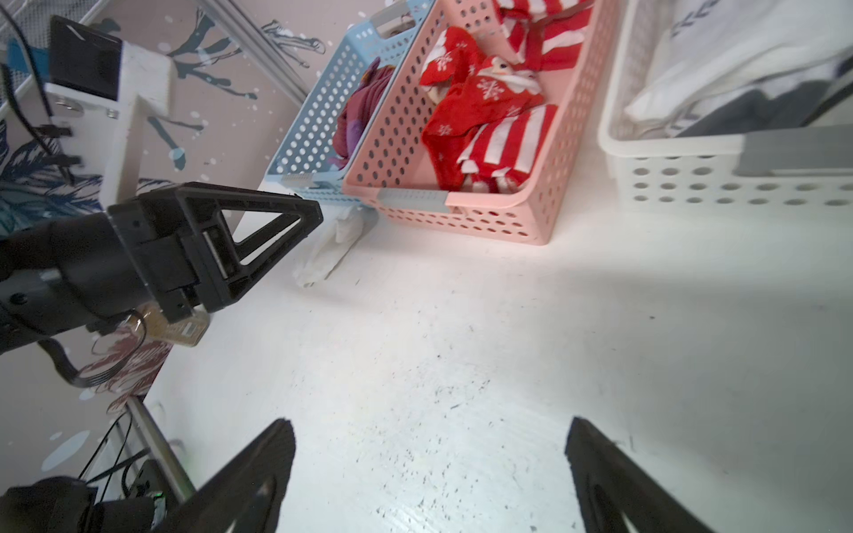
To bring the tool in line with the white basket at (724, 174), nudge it right.
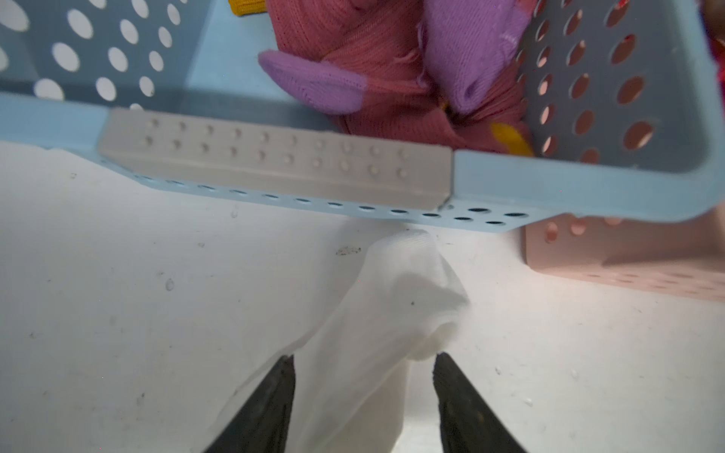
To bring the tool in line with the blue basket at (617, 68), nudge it right.
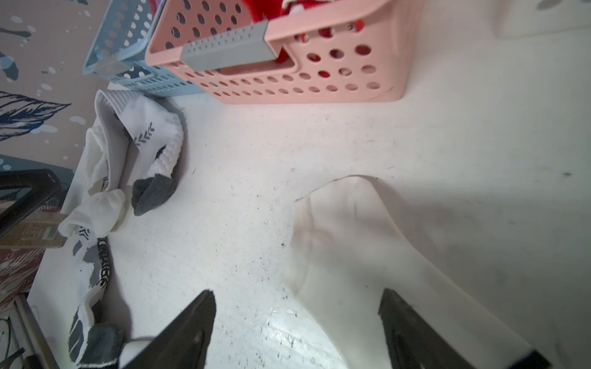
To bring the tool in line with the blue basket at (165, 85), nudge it left.
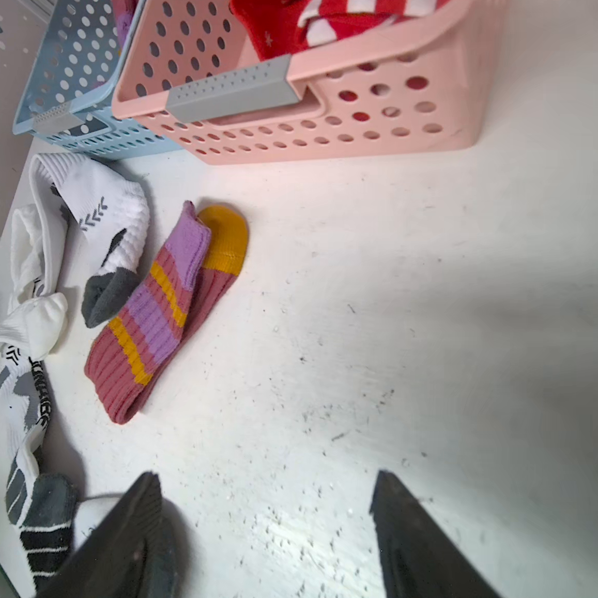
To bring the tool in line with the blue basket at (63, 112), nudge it left.
